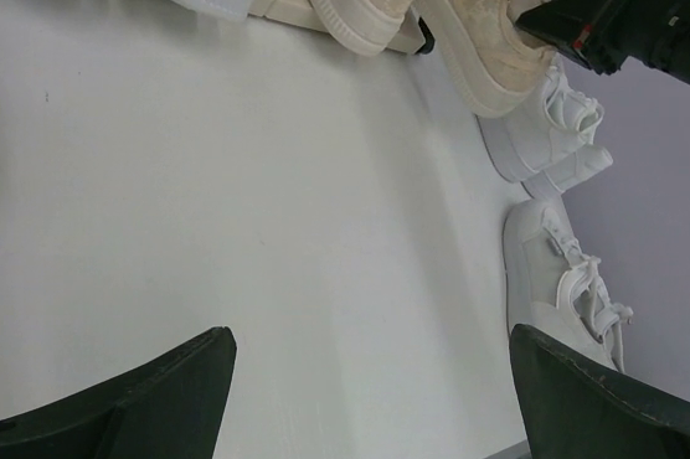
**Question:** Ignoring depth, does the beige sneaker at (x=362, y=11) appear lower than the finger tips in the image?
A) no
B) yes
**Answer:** A)

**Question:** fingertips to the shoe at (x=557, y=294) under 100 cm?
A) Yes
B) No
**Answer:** A)

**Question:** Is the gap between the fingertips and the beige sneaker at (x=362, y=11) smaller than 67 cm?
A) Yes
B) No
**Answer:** A)

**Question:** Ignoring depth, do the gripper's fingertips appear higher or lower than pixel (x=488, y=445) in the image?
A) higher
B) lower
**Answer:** A)

